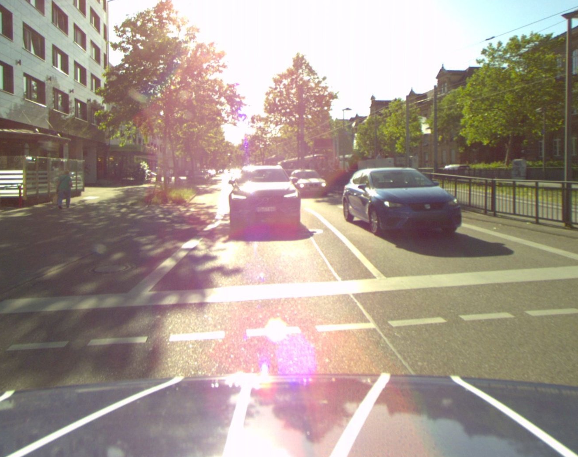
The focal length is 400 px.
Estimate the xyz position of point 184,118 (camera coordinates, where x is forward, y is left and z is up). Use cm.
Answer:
(2348, 655, 676)

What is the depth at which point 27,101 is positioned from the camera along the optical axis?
2173 centimetres

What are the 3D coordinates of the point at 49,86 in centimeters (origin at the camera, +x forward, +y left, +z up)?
(2440, 1616, 947)

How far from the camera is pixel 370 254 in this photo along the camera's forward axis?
780 centimetres

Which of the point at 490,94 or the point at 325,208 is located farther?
the point at 490,94

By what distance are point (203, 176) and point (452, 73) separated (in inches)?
1994

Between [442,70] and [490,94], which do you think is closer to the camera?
[490,94]

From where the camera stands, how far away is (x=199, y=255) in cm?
780

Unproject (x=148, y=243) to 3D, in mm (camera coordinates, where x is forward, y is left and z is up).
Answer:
(9193, 3327, -332)

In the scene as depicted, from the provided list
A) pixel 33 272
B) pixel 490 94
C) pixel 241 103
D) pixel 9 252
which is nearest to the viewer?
pixel 33 272

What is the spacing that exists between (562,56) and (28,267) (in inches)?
1917

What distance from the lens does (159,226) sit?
38.6ft

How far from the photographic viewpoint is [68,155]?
30.7m

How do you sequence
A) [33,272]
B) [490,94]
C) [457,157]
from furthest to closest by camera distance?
[457,157]
[490,94]
[33,272]

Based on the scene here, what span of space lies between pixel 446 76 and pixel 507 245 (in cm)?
7388

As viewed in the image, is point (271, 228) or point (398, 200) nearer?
point (398, 200)

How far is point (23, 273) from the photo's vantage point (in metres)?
6.45

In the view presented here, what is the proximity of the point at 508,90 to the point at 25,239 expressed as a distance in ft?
144

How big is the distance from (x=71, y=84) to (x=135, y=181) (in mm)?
12984

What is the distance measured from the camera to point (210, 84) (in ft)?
66.3

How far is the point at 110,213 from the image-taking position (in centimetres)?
1473

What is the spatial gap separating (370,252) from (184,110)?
16075 millimetres

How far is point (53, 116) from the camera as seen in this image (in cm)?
2523
